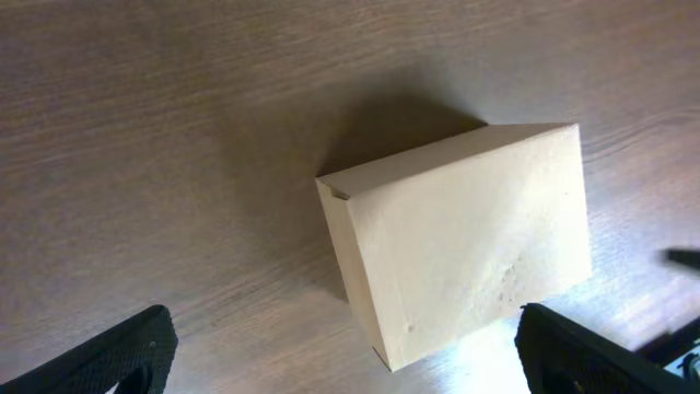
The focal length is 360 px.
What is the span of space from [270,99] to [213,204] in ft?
0.331

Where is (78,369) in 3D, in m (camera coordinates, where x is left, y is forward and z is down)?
(0.049, 0.063, 0.031)

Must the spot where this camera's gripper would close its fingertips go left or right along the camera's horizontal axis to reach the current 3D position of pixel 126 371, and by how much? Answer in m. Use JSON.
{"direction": "left", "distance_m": 0.047}

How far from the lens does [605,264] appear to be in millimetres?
459

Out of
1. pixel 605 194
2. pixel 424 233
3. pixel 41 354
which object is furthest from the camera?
pixel 605 194

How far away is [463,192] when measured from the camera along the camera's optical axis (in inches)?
9.92

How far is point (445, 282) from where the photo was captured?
26.0 cm

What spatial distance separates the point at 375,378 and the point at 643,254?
40.2 cm

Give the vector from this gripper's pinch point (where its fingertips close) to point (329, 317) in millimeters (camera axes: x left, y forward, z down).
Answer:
(20, 257, 85)

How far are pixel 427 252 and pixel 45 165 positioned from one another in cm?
28.7

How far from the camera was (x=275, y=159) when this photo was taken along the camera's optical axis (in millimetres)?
309

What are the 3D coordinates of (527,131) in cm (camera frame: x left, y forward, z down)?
(-14.2, 28.3, -5.3)

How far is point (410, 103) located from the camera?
33.7 cm

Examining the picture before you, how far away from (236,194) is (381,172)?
12.5 cm

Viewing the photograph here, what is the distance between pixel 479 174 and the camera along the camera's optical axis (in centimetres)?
25.3

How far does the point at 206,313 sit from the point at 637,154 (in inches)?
20.79

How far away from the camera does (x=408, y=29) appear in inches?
12.75

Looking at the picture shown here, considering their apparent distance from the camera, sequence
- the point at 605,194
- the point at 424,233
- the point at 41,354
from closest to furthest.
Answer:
the point at 424,233, the point at 41,354, the point at 605,194

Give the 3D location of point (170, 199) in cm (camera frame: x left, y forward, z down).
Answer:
(14.8, 28.9, 0.1)

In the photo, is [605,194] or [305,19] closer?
[305,19]

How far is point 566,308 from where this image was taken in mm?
450

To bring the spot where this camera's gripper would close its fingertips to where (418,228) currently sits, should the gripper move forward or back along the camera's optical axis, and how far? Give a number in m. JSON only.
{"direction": "forward", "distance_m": 0.151}

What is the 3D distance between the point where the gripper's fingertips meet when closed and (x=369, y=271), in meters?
0.146

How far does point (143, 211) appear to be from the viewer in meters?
0.285

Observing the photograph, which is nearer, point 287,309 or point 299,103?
point 299,103

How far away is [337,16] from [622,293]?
509 mm

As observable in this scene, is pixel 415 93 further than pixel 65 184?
Yes
